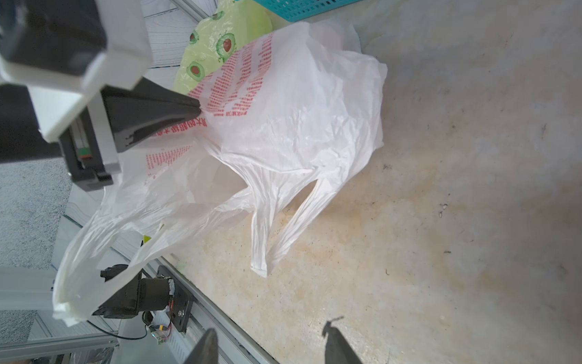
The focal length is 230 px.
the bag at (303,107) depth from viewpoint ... 159 millimeters
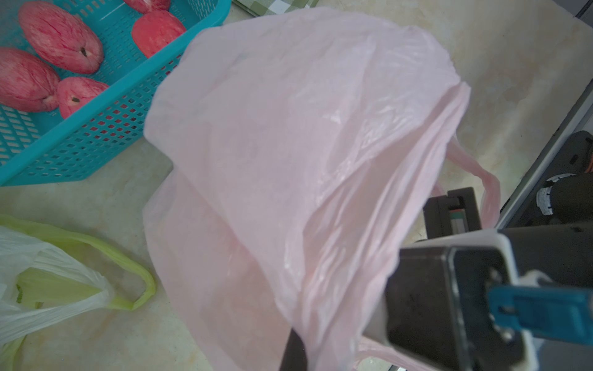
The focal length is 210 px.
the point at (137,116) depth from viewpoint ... 260 millimeters
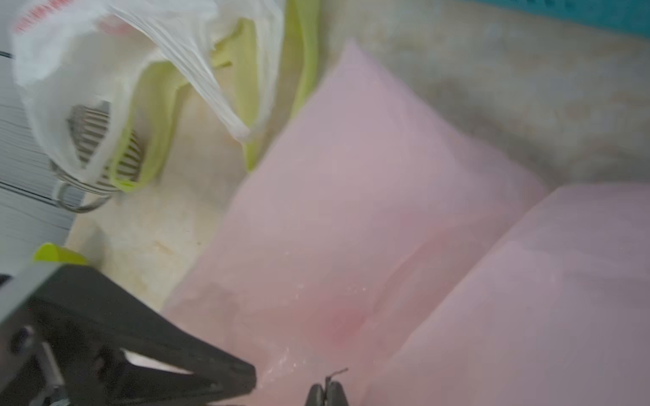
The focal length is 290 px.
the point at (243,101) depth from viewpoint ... 254 millimeters
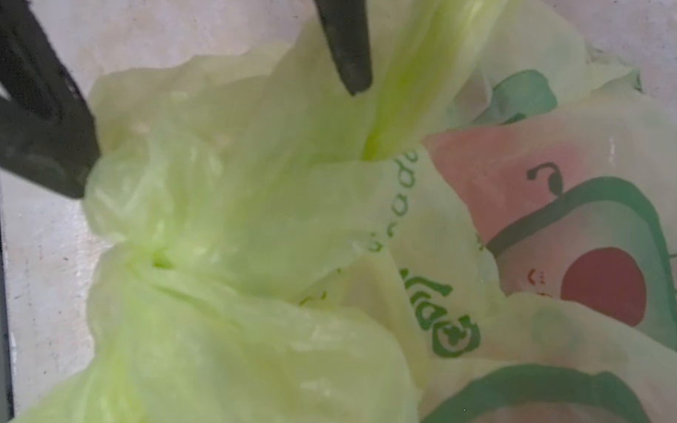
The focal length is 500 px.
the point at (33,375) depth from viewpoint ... 219 millimeters
